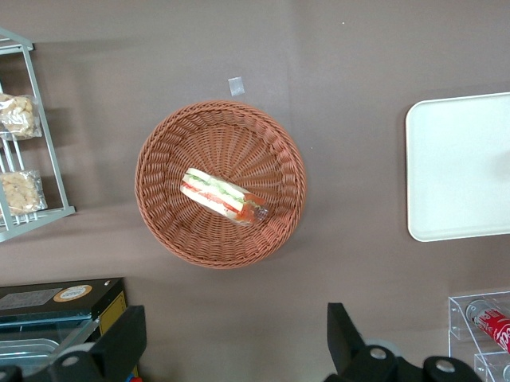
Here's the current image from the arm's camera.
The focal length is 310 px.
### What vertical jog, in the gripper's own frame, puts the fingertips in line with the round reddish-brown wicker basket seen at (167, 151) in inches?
Up by 2.6 in

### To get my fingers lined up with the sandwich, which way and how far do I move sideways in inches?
Left by 1.8 in

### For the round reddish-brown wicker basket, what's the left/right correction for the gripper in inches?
Left by 5.8 in

